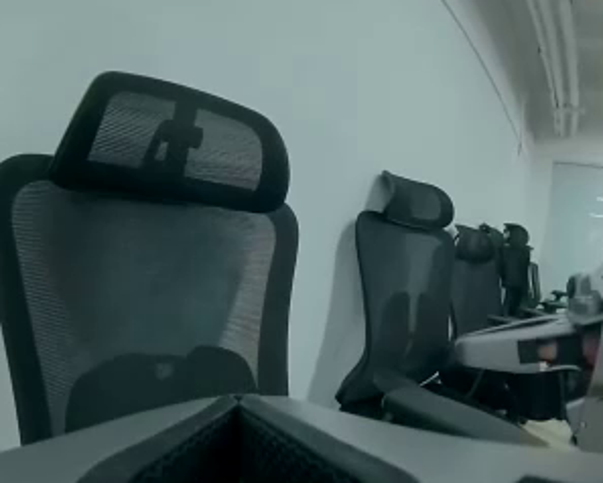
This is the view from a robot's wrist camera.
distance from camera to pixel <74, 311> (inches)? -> 12.6
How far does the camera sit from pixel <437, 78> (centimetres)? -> 126.7
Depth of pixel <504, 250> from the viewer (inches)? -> 91.1
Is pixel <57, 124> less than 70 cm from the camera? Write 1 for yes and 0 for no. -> 1
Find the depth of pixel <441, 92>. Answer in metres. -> 1.309
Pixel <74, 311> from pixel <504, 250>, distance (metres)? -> 2.750
